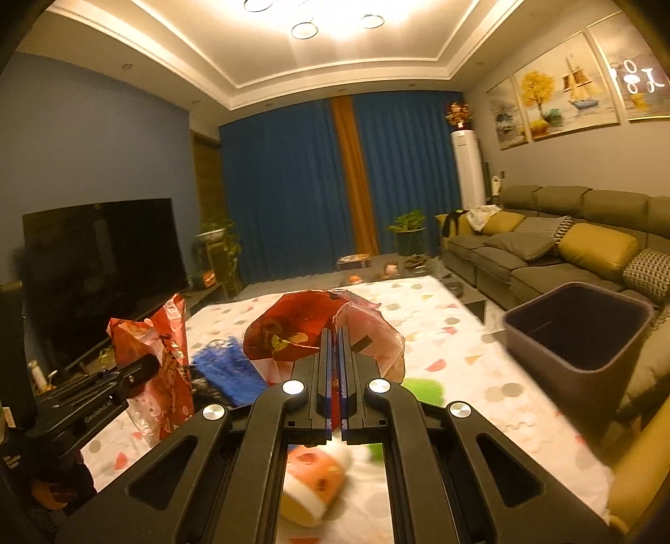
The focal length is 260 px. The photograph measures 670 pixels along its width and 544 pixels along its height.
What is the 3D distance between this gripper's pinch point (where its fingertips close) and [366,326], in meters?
0.019

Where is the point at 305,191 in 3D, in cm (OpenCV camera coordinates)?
(-36.6, -108.1, 328.1)

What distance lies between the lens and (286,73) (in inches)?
93.97

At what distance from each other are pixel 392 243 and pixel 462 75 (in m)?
2.539

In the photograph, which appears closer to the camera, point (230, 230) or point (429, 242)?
point (230, 230)

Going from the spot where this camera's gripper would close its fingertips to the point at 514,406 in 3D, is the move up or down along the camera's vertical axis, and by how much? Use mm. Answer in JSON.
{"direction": "down", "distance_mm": 127}

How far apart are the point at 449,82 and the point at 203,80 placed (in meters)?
3.036

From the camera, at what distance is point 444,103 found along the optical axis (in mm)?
2854

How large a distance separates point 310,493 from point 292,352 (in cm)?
12.3

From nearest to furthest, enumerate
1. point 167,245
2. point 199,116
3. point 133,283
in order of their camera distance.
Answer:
point 133,283 → point 167,245 → point 199,116

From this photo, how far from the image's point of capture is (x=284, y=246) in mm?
3454

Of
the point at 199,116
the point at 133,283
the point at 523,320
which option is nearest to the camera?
the point at 523,320

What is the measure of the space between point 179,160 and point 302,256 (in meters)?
2.008

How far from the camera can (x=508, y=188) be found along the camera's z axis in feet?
7.657

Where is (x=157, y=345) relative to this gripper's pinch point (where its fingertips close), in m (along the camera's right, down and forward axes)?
(-0.144, 0.022, 0.041)

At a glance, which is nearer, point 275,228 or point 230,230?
point 230,230

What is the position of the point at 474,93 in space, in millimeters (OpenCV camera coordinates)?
(1912, -2452, 2489)

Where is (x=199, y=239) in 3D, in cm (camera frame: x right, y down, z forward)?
(-132.2, -33.6, 230.1)

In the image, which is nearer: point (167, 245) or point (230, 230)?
point (167, 245)

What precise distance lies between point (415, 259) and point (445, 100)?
321.1cm

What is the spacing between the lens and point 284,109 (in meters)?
3.026

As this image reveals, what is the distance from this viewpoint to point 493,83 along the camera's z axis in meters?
2.000

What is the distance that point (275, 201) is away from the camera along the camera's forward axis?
332.2cm

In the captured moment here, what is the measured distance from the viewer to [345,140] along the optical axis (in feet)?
10.187

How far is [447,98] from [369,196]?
1953 mm

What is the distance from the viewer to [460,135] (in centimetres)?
272.7

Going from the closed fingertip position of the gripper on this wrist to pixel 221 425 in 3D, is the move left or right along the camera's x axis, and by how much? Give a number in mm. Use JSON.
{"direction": "left", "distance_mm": 33}
